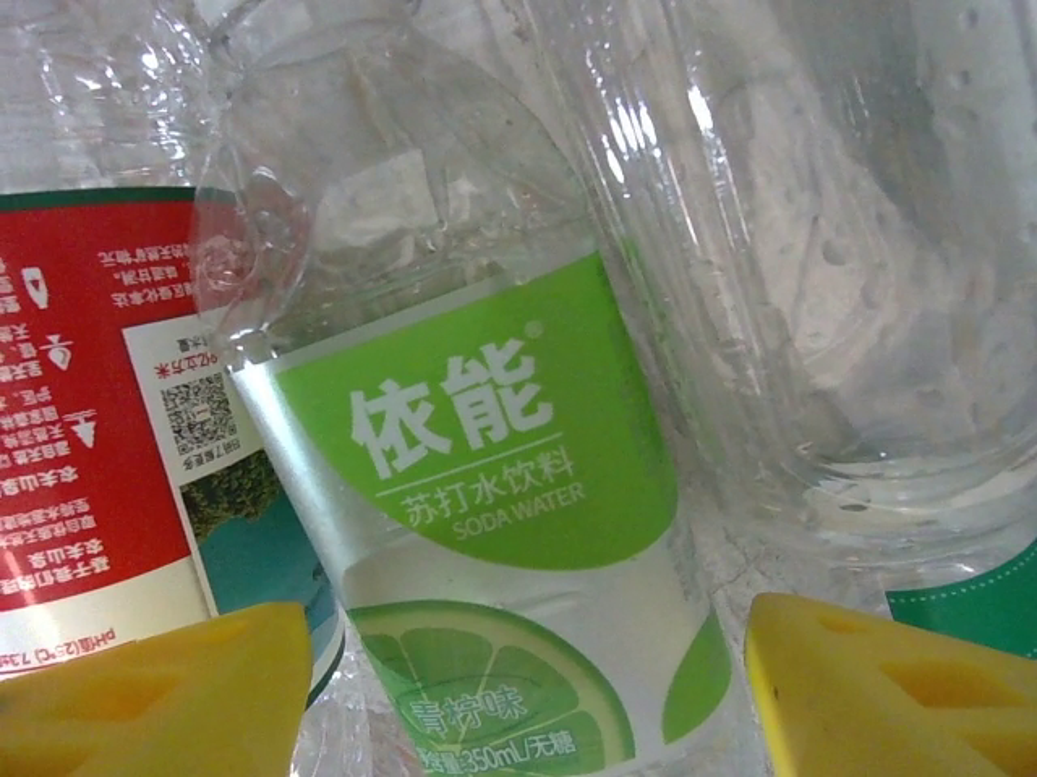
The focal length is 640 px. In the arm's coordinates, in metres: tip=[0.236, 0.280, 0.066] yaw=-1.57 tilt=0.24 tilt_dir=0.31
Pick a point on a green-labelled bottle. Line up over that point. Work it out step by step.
Green-labelled bottle: pixel (486, 470)
Spot straight below the gripper: (527, 628)
Offset right in the picture ≈ -0.004 m
Offset up in the picture ≈ 0.026 m
Picture right, in the arm's axes = (cos(yaw), sin(yaw)) = (cos(-1.57), sin(-1.57)) = (0.001, -1.000)
Picture up, in the arm's axes = (-sin(yaw), cos(yaw)) = (1.000, 0.001)
Move = offset right × picture right + offset up × picture up = -0.004 × (0.001, -1.000) + 0.026 × (1.000, 0.001) = (0.026, 0.004) m
Goal = tip + move = (0.236, 0.280) + (0.026, 0.004) = (0.262, 0.284) m
Distance to move = √(0.026² + 0.004²) = 0.026 m
Lined up before the move (within 0.02 m)? 0.026 ≥ 0.02, so no
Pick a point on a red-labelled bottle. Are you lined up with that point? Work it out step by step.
Red-labelled bottle: pixel (81, 405)
Spot straight below the gripper: (527, 628)
Offset right in the picture ≈ -0.059 m
Offset up in the picture ≈ 0.036 m
Picture right, in the arm's axes = (cos(yaw), sin(yaw)) = (cos(-1.57), sin(-1.57)) = (0.001, -1.000)
Picture up, in the arm's axes = (-sin(yaw), cos(yaw)) = (1.000, 0.001)
Move = offset right × picture right + offset up × picture up = -0.059 × (0.001, -1.000) + 0.036 × (1.000, 0.001) = (0.036, 0.059) m
Goal = tip + move = (0.236, 0.280) + (0.036, 0.059) = (0.272, 0.339) m
Distance to move = √(0.036² + 0.059²) = 0.069 m
Lined up (within 0.02 m)? 0.069 ≥ 0.02, so no
